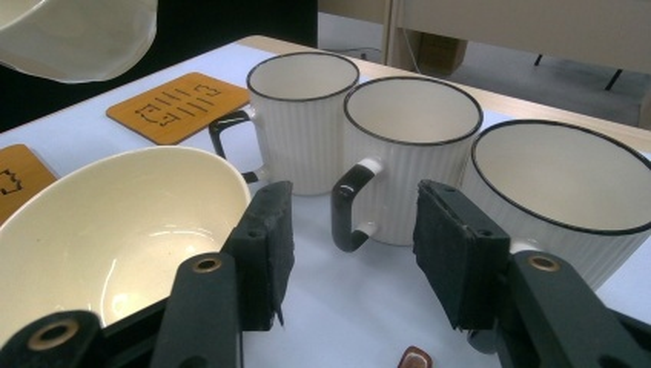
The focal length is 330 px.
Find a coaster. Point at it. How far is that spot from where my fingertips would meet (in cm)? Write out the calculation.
Where the fingertips would meet: at (352, 204), depth ~ 11.2 cm
Coaster: at (168, 112), depth ~ 40.6 cm
Ahead = object depth - fingertip depth = 40.6 - 11.2 = 29.4 cm
Right of the fingertips ~ -20.2 cm
Down from the fingertips ~ -9.5 cm
Distance = sqrt(ahead**2 + right**2 + down**2) = sqrt(29.4**2 + (-20.2)**2 + (-9.5)**2) = 36.9 cm
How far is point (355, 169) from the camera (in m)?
0.189
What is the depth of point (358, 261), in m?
0.241
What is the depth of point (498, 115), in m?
0.382
